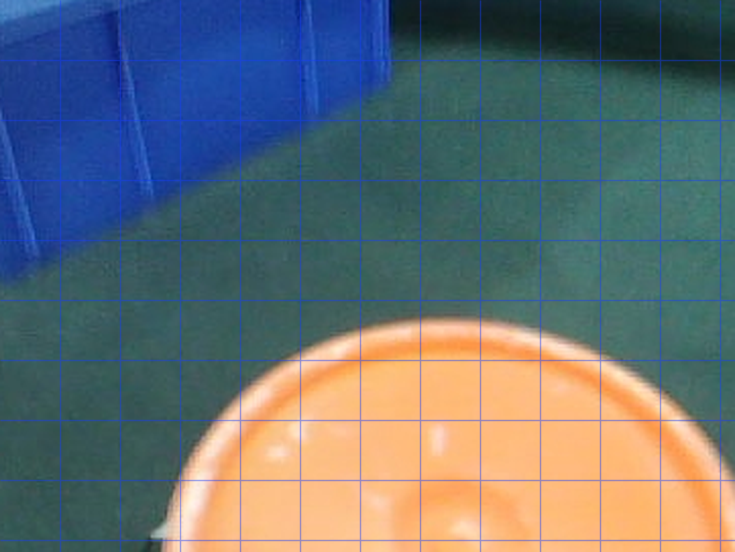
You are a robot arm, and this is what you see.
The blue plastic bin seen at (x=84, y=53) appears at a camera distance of 25.3 inches.
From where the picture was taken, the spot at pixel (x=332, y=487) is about 3.3 inches away.
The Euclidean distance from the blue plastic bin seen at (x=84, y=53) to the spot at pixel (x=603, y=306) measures 14.0 inches.
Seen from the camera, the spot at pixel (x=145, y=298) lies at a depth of 25.0 inches.
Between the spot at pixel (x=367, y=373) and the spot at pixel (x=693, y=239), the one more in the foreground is the spot at pixel (x=367, y=373).
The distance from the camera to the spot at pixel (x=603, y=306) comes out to 23.1 inches.
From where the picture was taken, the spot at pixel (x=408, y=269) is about 25.3 inches away.
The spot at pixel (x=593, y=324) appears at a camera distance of 22.5 inches.
